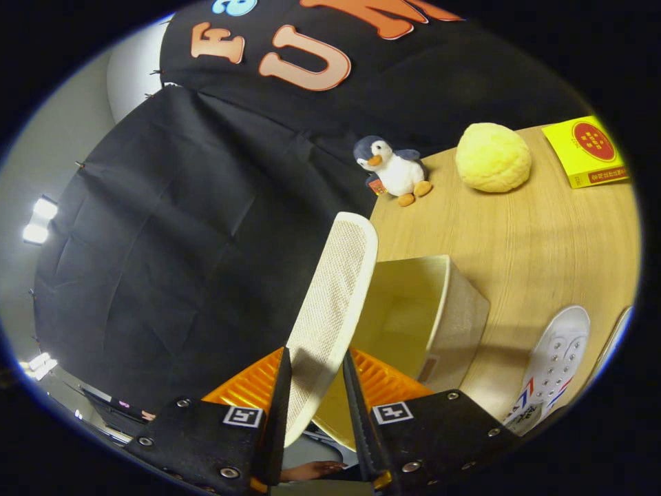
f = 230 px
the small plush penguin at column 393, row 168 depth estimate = 20.9in.
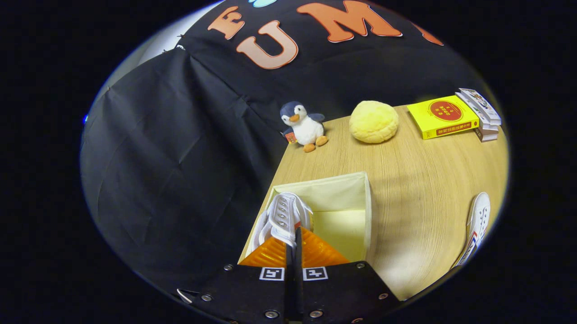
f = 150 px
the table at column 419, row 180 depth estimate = 10.8in.
